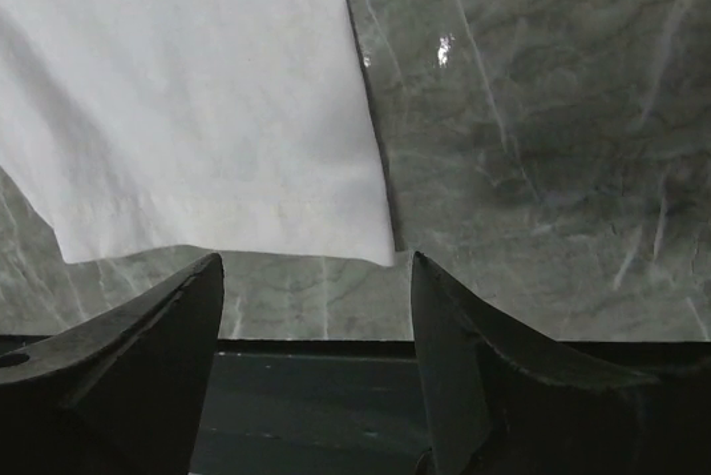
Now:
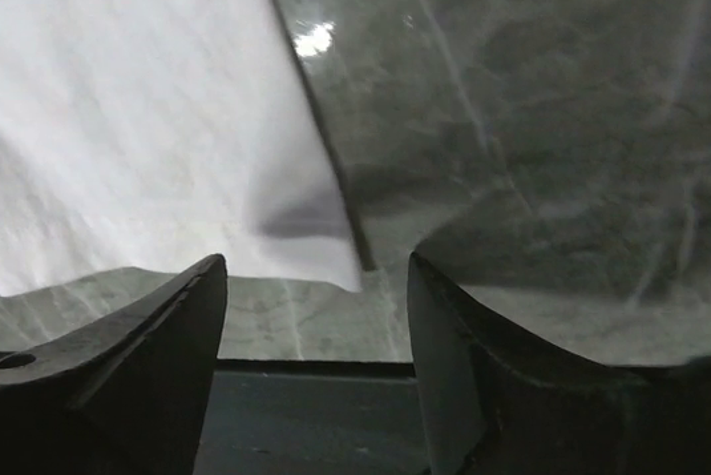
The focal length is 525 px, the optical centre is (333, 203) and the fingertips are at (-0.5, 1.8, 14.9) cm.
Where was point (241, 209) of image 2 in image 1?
[296, 191]
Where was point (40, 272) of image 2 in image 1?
[106, 243]
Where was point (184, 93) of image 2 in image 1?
[264, 89]
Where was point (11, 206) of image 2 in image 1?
[91, 182]
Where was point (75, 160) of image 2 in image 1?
[157, 143]
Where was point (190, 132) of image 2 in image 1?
[264, 122]
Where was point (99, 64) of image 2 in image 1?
[196, 62]
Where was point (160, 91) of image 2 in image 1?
[244, 87]
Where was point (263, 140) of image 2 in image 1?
[325, 131]
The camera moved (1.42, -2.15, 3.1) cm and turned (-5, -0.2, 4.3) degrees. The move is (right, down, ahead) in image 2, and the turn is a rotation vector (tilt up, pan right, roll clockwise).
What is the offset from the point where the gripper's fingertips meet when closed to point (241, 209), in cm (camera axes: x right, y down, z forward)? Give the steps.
In image 1: (296, 191)
Lens distortion: small
With the camera's turn undone = (296, 191) rotated by (5, 0.2, -4.3) degrees = (295, 148)
Disparity in y = 148 - 209 = -61 px
Pixels from centre = 148 - 203 = -55 px
Depth = (focal length · move down - pixels from centre · move ahead) / disparity = (525 · (-2.15) - (-55) · 3.1) / (-61) = (-1128.75 - (-170.5)) / (-61) = -958.25 / (-61) = 15.7 cm
Right of the camera = (x - centre x) · depth / focal length = (241 - 333) · 15.7 / 525 = -2.8 cm
Down from the camera = (y - centre y) · depth / focal length = (209 - 203) · 15.7 / 525 = 0.2 cm
Offset = (right, down, depth) - fingertips = (-2.8, 0.2, 15.7) - (-0.5, 1.8, 14.9) = (-2.3, -1.6, 0.8) cm
Between the fingers? no
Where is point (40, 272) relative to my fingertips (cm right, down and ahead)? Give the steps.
In image 1: (106, 243)
Lens distortion: small
With the camera's turn undone = (106, 243) rotated by (5, 0.2, -4.3) degrees = (111, 214)
Disparity in x = 111 - 40 = 71 px
Pixels from centre = 111 - 333 = -222 px
Depth = (focal length · move right - pixels from centre · move ahead) / disparity = (525 · 1.42 - (-222) · 3.1) / 71 = (745.5 - (-688.2)) / 71 = 1433.7 / 71 = 20.2 cm
Right of the camera ≈ -11.5 cm
Down from the camera ≈ 2.7 cm
Offset = (right, down, depth) - fingertips = (-11.5, 2.7, 20.2) - (-0.5, 1.8, 14.9) = (-11.0, 0.9, 5.3) cm
Between the fingers? no
